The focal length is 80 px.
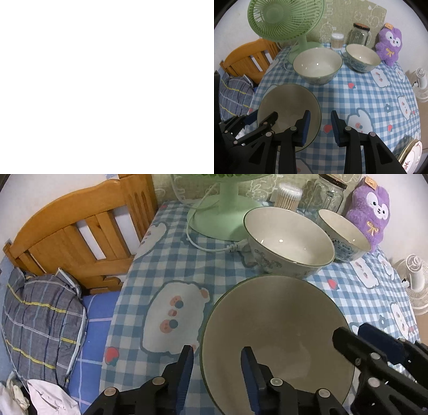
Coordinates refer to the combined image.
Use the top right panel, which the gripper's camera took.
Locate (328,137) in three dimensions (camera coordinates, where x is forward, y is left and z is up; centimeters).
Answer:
(16.9, -2.0, -10.5)

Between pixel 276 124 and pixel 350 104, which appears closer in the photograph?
pixel 276 124

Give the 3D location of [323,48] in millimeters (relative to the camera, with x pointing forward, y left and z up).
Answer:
(229, -10, 132)

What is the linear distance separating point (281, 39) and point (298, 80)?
14.4 cm

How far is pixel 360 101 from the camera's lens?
0.697 ft

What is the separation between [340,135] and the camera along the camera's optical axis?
66 mm

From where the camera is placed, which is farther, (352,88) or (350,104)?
(352,88)

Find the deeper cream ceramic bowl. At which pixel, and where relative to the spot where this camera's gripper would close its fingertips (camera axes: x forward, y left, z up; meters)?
[317, 66], offset (0.119, 0.012, 0.115)

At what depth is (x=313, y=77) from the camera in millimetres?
168

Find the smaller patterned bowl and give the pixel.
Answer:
[362,60]

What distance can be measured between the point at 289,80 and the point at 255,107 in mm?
152

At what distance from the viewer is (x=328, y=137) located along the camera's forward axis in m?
0.169

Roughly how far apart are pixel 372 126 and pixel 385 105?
89 millimetres

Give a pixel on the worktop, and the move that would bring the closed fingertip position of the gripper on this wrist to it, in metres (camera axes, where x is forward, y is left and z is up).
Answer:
[361, 93], offset (0.095, -0.120, 0.031)

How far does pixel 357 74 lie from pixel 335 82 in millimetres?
88

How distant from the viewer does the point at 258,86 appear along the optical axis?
0.694 metres

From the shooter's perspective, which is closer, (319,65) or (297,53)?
(319,65)

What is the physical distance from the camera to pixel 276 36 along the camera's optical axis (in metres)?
0.162

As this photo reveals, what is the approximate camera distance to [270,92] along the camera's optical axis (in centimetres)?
14.8

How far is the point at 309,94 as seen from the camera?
0.472 feet
